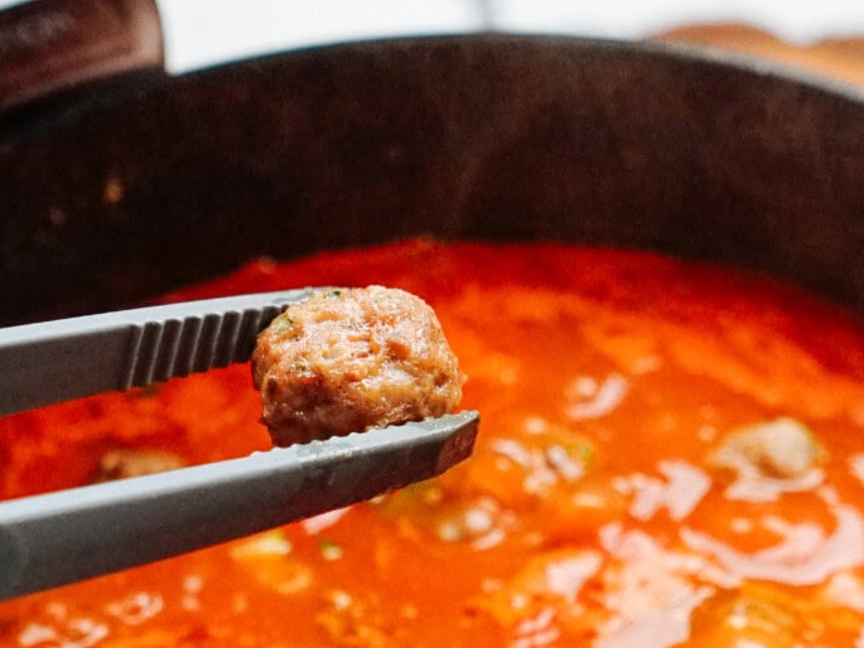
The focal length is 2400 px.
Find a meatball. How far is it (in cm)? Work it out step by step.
Pixel: (353, 364)
Edges: (252, 378), (450, 349)
Apparent span = √((450 − 252)² + (378 − 349)²) = 200 px
Physical span ≈ 3.2 cm
Distance from the camera = focal length × physical span ÷ apparent span = 2400 × 3.2 ÷ 200 = 38.4 cm
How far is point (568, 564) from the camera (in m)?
0.48
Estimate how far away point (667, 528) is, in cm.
49.1
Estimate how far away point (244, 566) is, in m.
0.48
